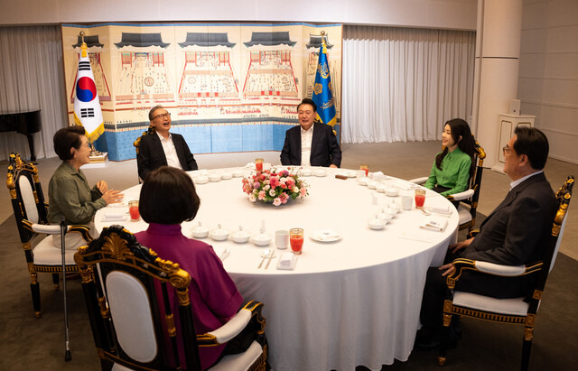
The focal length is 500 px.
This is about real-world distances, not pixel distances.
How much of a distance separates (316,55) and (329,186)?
5.55m

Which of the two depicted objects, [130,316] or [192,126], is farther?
[192,126]

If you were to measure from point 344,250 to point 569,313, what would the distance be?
192cm

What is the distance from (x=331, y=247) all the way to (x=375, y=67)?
875cm

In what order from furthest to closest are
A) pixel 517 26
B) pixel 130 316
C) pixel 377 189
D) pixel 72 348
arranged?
pixel 517 26, pixel 377 189, pixel 72 348, pixel 130 316

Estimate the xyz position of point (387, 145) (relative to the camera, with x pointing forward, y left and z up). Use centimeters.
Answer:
(1056, -208, 84)

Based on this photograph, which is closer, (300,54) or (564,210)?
(564,210)

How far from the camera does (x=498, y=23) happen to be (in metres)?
7.62

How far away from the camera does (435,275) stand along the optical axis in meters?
2.84

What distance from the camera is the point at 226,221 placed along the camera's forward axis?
10.2ft

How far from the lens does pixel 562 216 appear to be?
2.49 m

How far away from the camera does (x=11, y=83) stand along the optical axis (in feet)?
29.9

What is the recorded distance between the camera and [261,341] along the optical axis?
7.39ft

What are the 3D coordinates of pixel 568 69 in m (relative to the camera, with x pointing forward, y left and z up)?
(8.45, -4.71, 1.96)

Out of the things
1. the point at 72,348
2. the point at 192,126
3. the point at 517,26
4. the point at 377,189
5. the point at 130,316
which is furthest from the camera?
the point at 192,126

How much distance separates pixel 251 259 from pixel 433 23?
8.81 m

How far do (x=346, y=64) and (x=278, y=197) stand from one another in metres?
7.79

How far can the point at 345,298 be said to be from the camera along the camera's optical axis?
2.43m

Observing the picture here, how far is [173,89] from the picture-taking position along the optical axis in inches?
346

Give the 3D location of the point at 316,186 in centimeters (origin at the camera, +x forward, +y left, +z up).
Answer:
(401, -22, -1)

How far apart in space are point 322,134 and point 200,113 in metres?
4.31

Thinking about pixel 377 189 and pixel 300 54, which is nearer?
pixel 377 189

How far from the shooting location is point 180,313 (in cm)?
181
